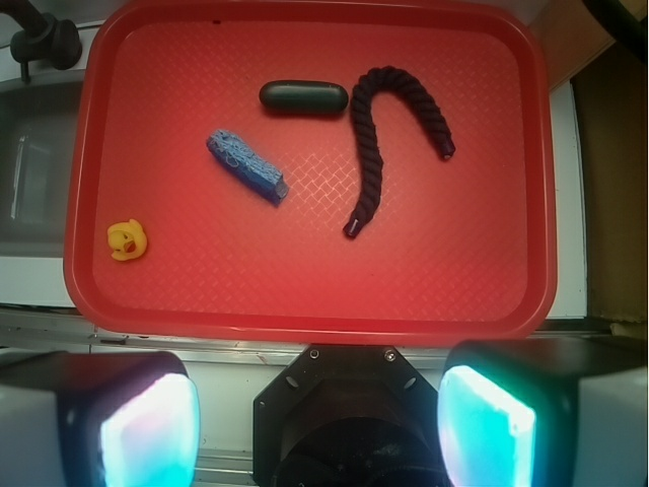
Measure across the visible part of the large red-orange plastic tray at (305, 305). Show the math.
True size ≈ 40.8 cm
Opposite edges: (73, 173), (552, 173)
Size in the image = 552 − 73 = 479 px
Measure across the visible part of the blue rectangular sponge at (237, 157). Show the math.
True size ≈ 7.5 cm
Opposite edges: (211, 136), (285, 196)
Size in the image = √((285 − 211)² + (196 − 136)²) = 95 px
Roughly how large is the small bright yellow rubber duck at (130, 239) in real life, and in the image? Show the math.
True size ≈ 2.9 cm
Opposite edges: (108, 246), (145, 235)
Size in the image = √((145 − 108)² + (246 − 235)²) = 39 px
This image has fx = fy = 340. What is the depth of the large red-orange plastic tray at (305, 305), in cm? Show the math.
Depth = focal length × true size ÷ size in the image = 340 × 40.8 ÷ 479 = 29.0 cm
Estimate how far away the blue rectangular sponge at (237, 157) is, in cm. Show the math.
Depth = focal length × true size ÷ size in the image = 340 × 7.5 ÷ 95 = 26.8 cm
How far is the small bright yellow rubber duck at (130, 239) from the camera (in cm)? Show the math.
Depth = focal length × true size ÷ size in the image = 340 × 2.9 ÷ 39 = 25.3 cm
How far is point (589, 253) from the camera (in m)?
0.28
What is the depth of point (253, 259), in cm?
28.2
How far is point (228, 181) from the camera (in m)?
0.29
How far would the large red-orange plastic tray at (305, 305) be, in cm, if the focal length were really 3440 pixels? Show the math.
Depth = focal length × true size ÷ size in the image = 3440 × 40.8 ÷ 479 = 293.0 cm
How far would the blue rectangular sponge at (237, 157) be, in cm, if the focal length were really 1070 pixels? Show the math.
Depth = focal length × true size ÷ size in the image = 1070 × 7.5 ÷ 95 = 84.5 cm
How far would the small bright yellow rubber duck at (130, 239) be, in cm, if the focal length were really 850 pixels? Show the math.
Depth = focal length × true size ÷ size in the image = 850 × 2.9 ÷ 39 = 63.2 cm
